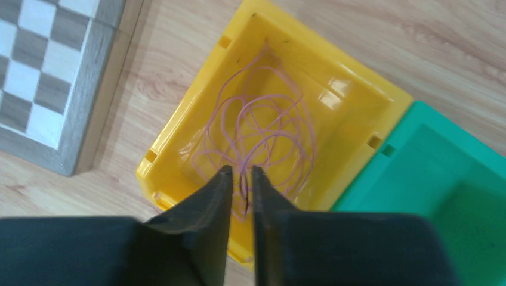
Horizontally in the photo, is the path from the chessboard located at (58, 33) to the yellow bin located at (341, 107) to the right or to the left?
Answer:
right
which way does the yellow bin located at (341, 107) move in the image to get to the chessboard located at (58, 33), up or down?
Answer:
up
Determine whether a 6.6 inches forward translation of the gripper moves the fingertips beyond the point level with the chessboard located at (58, 33).
Answer:
Yep
